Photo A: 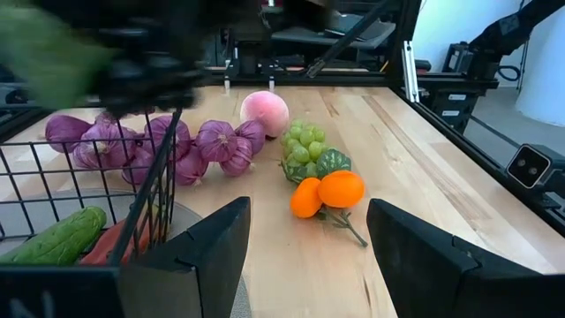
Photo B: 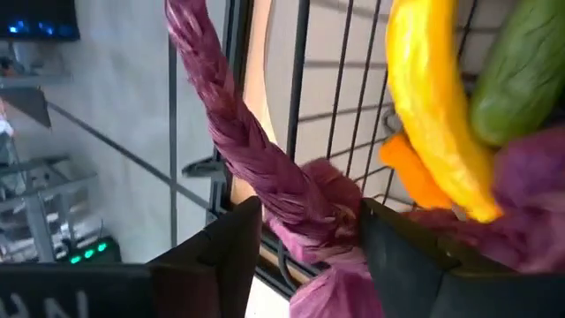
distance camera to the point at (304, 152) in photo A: 14 inches
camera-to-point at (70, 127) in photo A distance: 14 inches
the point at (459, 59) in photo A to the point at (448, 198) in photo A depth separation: 108 inches
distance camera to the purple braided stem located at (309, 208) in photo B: 4 inches
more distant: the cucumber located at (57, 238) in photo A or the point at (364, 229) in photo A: The point at (364, 229) in photo A
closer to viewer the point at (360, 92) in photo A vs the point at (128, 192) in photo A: The point at (128, 192) in photo A
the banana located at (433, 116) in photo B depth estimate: 7 inches
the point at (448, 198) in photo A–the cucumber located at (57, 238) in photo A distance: 16 inches
